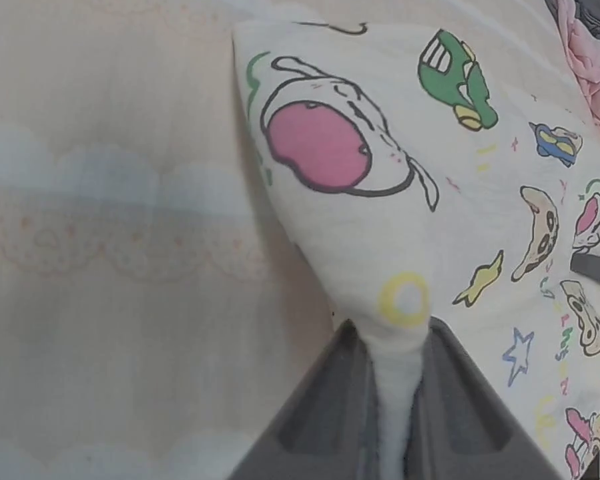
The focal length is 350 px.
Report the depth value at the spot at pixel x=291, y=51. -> Roughly 9.6 centimetres
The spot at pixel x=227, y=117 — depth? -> Roughly 10.7 centimetres
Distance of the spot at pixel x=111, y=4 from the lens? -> Roughly 8.9 centimetres
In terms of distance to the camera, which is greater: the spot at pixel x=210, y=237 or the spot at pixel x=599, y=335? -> The spot at pixel x=599, y=335
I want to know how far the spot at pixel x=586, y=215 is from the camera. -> Roughly 17.2 centimetres
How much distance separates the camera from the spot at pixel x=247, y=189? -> Roughly 10.9 centimetres
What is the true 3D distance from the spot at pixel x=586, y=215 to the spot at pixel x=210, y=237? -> Roughly 21.5 centimetres
